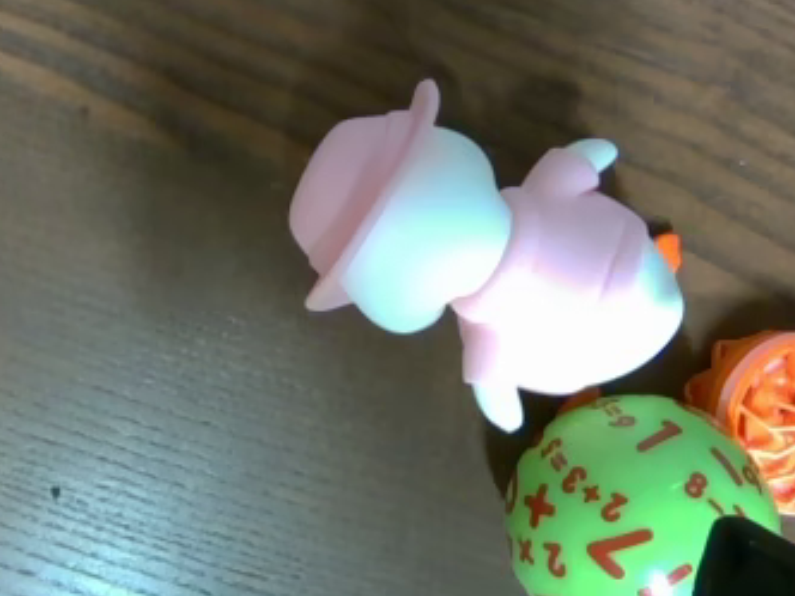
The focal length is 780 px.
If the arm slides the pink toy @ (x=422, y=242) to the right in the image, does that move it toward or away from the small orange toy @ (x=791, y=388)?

toward

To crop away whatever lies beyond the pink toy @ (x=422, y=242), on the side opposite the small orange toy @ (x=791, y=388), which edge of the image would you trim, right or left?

left

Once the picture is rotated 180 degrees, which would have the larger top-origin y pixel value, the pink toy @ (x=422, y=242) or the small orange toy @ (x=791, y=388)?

the pink toy

